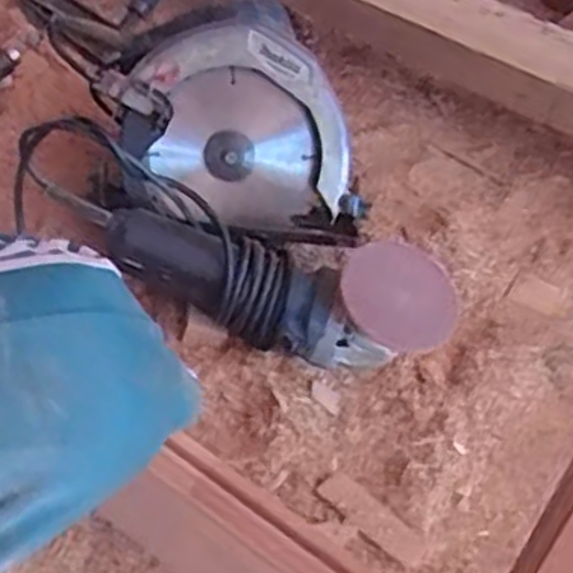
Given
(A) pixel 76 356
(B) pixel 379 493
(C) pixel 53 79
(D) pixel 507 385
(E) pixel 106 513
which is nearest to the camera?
(A) pixel 76 356

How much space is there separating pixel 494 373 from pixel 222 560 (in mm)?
315

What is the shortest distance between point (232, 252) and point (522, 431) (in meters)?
0.272

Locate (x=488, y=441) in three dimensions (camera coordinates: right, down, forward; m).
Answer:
(0.158, 0.121, 0.734)

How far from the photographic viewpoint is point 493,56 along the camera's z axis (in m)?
0.888

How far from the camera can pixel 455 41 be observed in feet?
2.947

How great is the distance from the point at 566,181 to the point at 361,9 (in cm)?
27.7

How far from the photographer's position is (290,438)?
0.698 m

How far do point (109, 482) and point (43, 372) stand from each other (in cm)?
5.6

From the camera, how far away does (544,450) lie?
0.738 meters

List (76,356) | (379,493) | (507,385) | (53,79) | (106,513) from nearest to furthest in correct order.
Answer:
(76,356) < (106,513) < (379,493) < (507,385) < (53,79)

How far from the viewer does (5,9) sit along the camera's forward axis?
40.51 inches

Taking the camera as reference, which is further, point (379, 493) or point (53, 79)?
point (53, 79)

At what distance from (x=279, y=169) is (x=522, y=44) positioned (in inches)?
10.67

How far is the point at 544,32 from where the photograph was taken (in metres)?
0.890

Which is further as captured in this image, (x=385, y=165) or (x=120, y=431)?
(x=385, y=165)

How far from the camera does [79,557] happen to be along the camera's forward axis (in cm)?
61.1

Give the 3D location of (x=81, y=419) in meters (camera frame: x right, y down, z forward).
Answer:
(-0.081, 0.052, 0.345)

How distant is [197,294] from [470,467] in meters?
0.251

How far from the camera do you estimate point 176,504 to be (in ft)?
1.792

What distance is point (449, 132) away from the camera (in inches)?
38.21

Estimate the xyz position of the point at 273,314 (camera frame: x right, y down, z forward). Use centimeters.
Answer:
(-1.2, 2.2, 74.1)

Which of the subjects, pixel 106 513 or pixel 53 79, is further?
pixel 53 79
